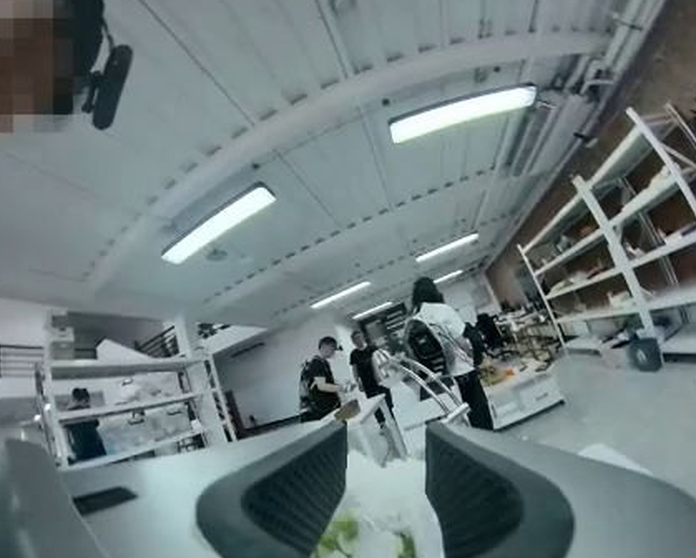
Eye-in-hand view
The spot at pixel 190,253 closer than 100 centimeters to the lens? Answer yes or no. No
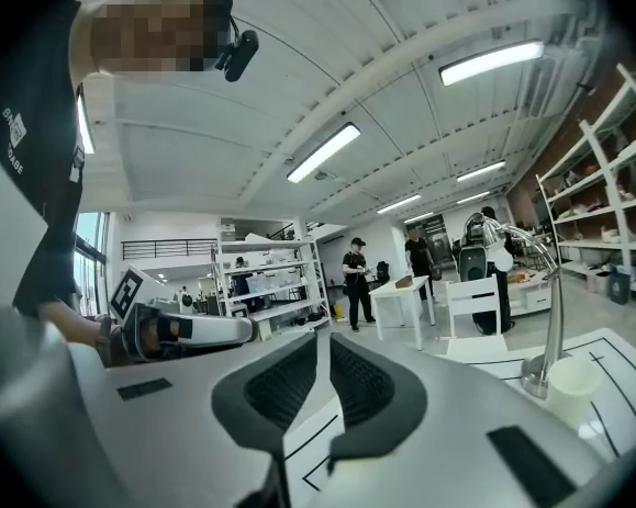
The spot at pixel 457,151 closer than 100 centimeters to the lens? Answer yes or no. No
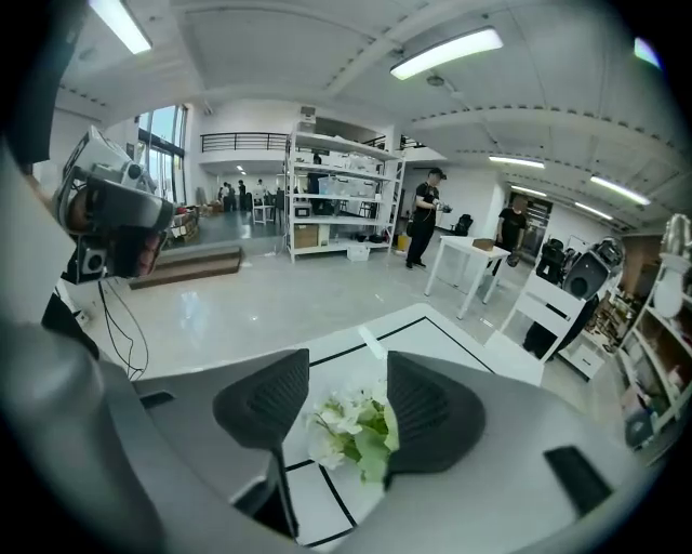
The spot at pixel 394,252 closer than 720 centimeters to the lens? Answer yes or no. Yes
